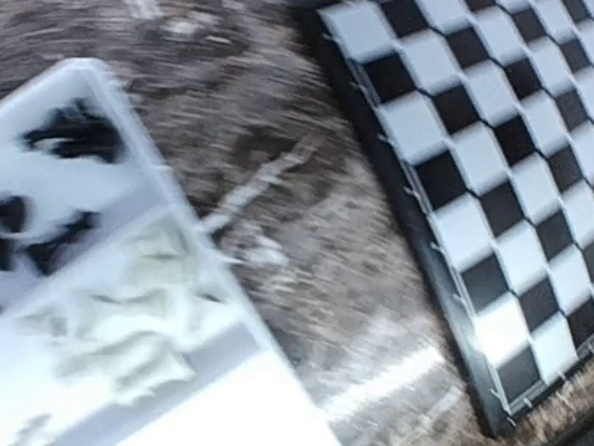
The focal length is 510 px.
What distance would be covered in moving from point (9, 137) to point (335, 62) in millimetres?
178

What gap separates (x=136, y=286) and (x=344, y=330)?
0.114m

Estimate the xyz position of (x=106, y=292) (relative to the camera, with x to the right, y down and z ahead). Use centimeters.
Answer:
(-9.6, 3.5, 24.1)

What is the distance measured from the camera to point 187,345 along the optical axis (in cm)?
24.6

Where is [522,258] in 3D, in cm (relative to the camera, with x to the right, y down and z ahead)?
(13.7, 2.0, 28.5)

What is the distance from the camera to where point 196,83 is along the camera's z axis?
0.869 ft

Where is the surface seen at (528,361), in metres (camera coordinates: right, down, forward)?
(0.143, 0.082, 0.280)

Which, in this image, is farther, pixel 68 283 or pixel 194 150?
pixel 194 150

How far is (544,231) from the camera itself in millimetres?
291

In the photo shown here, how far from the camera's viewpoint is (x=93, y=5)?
0.255 metres

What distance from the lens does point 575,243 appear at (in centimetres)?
29.7

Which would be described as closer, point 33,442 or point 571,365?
point 33,442

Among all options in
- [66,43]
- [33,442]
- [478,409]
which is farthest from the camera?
[478,409]

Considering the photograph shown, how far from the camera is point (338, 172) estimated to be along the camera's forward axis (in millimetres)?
279

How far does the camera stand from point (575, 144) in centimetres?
30.6

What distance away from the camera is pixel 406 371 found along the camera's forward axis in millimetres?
277

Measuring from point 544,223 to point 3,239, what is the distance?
309 mm

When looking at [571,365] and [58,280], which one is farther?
[571,365]

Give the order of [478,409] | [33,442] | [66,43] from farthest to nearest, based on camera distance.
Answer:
[478,409] → [66,43] → [33,442]

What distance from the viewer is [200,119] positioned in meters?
0.263

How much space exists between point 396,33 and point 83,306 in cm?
23.1

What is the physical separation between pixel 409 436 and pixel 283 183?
163mm

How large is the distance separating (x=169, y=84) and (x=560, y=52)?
266 mm
